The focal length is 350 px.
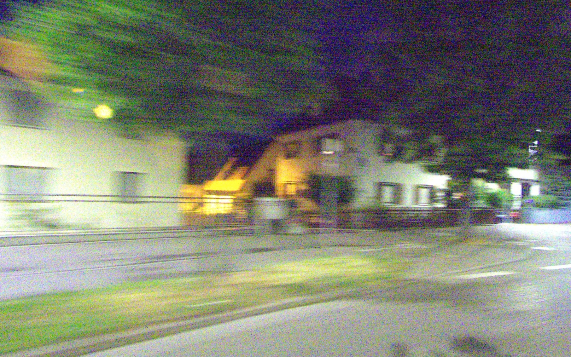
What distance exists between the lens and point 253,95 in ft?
15.2

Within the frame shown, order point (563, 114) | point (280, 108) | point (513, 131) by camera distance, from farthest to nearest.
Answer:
1. point (513, 131)
2. point (563, 114)
3. point (280, 108)

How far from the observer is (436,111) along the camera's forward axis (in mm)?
12473

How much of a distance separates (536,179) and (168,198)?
115 feet

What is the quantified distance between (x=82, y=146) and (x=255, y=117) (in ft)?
40.4

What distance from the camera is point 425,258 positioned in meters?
8.54

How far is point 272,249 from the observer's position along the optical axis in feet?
28.7

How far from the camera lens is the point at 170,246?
8439mm

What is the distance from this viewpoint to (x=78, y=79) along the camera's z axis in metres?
3.96

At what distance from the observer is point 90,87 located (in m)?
4.01

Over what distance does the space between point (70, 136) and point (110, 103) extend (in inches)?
431

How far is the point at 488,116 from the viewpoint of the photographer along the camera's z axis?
1206cm

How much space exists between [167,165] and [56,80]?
42.9 feet

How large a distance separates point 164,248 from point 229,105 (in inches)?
180

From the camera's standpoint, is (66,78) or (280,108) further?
(280,108)

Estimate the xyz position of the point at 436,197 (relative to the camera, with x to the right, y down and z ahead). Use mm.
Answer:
(9701, 1207, 22927)

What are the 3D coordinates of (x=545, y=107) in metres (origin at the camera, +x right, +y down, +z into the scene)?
(8.68, -2.29, 12.24)

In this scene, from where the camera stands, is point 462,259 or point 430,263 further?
point 462,259

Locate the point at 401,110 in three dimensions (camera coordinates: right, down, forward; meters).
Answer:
(3.72, -2.09, 11.53)

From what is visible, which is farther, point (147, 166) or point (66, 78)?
point (147, 166)

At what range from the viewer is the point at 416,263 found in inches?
303

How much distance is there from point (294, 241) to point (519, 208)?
21.1 m

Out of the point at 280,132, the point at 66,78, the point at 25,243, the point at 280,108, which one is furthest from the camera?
the point at 280,132
